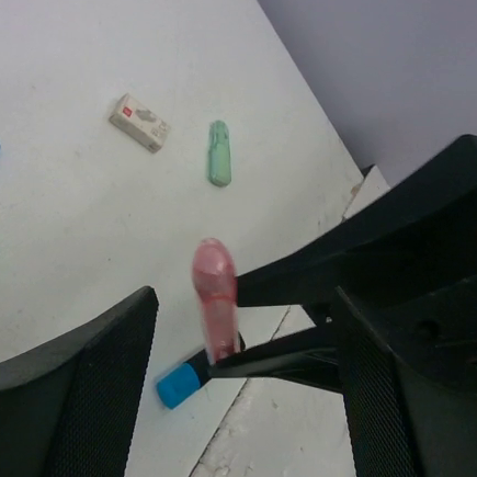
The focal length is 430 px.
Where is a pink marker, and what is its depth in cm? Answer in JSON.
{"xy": [213, 264], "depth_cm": 13.1}
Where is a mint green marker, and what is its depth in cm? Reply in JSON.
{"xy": [219, 149], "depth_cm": 49.4}
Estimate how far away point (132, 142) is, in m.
0.419
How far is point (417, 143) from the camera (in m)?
0.748
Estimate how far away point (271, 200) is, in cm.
55.5
